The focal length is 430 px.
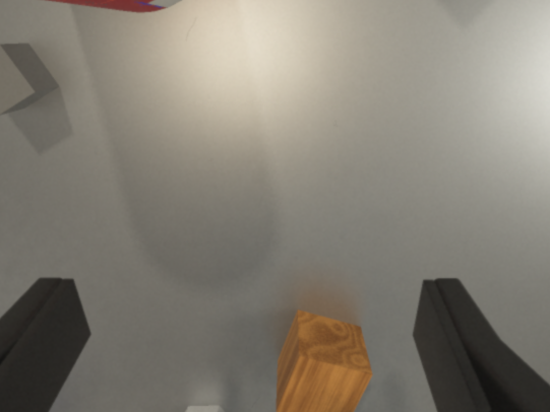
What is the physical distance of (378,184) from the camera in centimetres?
20.6

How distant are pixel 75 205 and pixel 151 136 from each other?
0.175ft

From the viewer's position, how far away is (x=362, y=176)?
8.05 inches

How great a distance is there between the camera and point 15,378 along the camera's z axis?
7.7cm

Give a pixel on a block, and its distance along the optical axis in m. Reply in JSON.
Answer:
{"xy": [321, 369], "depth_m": 0.202}

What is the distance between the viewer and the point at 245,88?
0.628 ft

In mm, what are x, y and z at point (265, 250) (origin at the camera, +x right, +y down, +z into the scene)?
(-5, 23, 220)

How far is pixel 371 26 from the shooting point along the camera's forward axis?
0.593 feet

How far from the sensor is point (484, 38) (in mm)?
181

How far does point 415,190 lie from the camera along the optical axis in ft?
0.677

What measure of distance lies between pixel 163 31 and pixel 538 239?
20.3cm

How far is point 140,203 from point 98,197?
0.067 ft

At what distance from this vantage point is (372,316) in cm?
23.3

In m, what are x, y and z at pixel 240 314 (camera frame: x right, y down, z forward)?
(-0.019, 0.059, 0.235)
